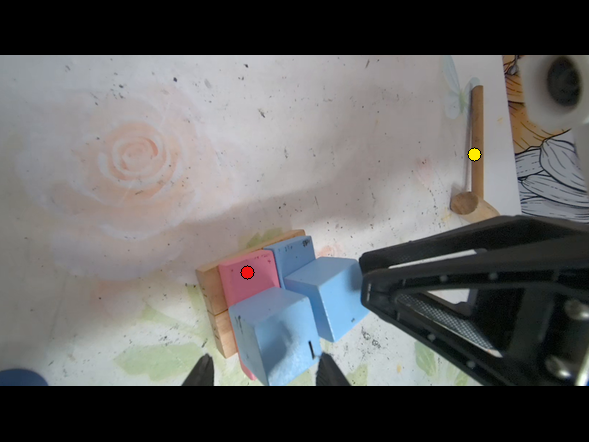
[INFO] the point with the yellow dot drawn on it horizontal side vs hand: right
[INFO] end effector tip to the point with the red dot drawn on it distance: 5 cm
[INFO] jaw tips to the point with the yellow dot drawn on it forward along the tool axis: 26 cm
